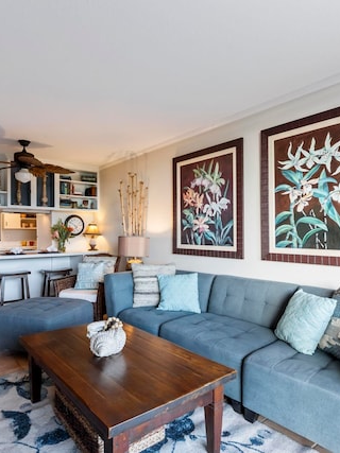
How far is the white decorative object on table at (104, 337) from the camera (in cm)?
191.6
